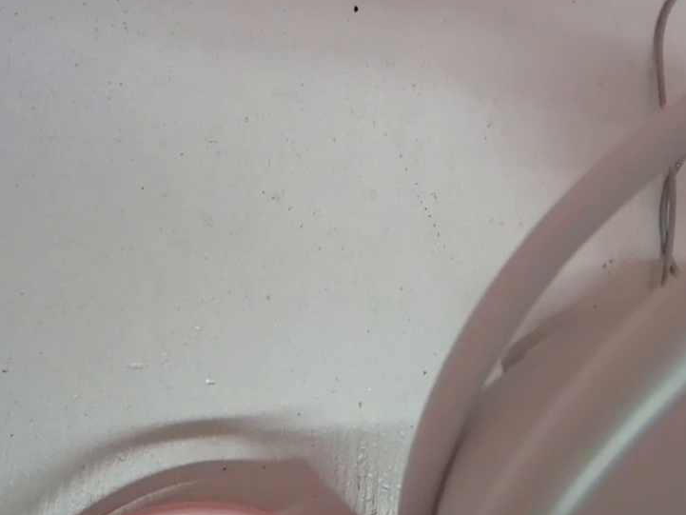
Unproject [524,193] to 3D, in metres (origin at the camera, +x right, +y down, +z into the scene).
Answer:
(0.097, -0.032, 0.328)

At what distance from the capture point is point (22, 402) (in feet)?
0.85

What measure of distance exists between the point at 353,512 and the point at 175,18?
0.736 feet

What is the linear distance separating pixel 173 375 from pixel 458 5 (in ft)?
0.67

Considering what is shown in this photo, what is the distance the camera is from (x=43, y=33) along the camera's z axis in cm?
24.2

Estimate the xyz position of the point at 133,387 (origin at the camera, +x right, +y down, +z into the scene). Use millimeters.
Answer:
(-82, 48, 273)

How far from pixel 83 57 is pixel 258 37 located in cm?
6.7

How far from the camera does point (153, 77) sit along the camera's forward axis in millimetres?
257

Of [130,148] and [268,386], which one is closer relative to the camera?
[130,148]

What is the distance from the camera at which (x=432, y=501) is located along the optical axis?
9.2 cm

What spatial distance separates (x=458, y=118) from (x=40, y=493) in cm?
23.1

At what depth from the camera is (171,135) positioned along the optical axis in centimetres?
26.3

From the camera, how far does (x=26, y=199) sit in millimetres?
249

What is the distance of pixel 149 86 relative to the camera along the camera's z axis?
10.14 inches

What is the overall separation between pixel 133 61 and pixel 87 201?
53mm

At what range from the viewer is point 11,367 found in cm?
25.6

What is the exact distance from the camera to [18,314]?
254 mm

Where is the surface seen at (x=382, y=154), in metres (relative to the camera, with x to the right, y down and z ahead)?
(0.020, -0.046, 0.296)

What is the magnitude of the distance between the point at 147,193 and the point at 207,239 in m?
0.03
